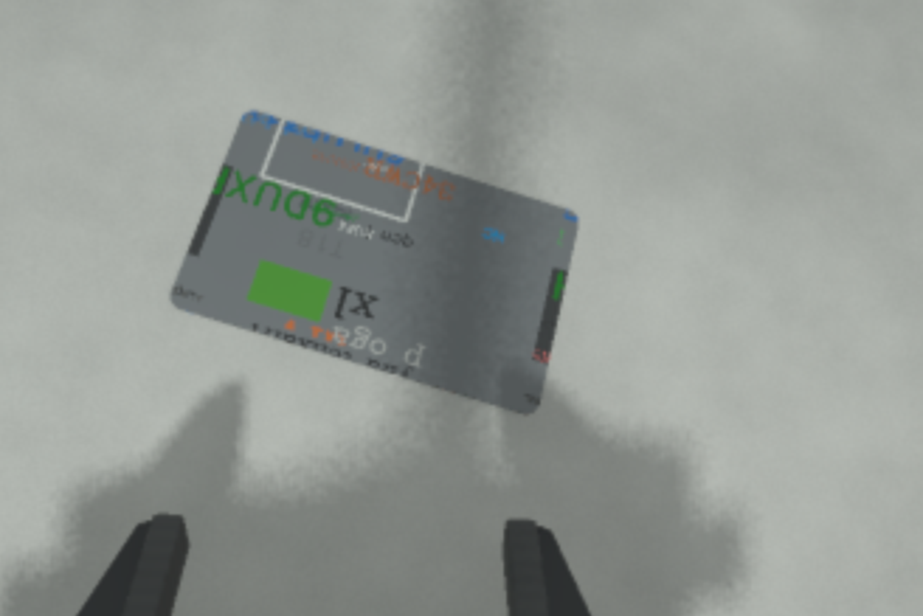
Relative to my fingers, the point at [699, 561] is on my right.
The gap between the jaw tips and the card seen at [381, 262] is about 7.8 centimetres.
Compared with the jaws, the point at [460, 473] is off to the right.
